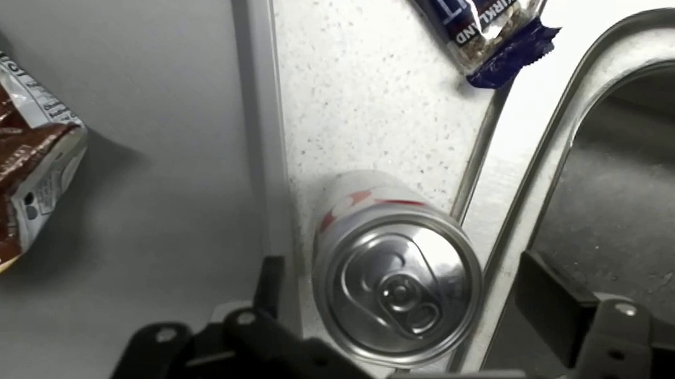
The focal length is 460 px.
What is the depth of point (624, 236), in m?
0.383
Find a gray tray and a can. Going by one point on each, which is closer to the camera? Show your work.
Gray tray: pixel (169, 222), depth ≈ 24.7 cm
Can: pixel (397, 275), depth ≈ 14.7 cm
Depths: 14.7 < 24.7
Closer to the camera: can
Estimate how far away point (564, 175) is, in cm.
36.8
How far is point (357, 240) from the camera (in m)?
0.147
